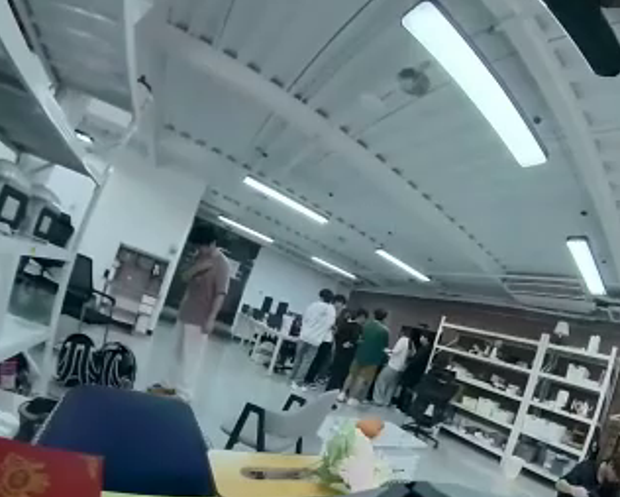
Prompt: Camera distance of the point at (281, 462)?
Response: 0.40 m

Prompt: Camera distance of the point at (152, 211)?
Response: 5.42 m

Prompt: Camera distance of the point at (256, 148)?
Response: 4.14 m

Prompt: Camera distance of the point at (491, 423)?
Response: 3.32 m

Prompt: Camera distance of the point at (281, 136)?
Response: 3.66 m

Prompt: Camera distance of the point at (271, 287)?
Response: 5.41 m

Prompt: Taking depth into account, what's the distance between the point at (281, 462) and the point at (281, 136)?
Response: 3.66 m

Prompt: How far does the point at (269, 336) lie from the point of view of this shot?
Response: 5.23 m

